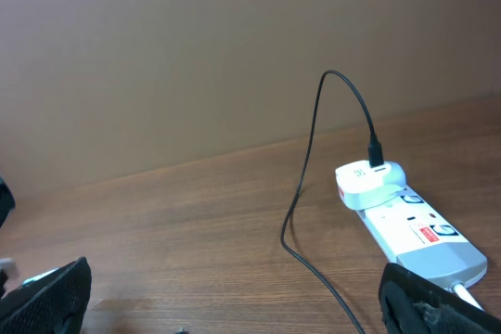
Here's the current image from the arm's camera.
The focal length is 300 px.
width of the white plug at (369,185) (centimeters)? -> about 6.9cm
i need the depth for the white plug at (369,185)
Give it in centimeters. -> about 31.7cm
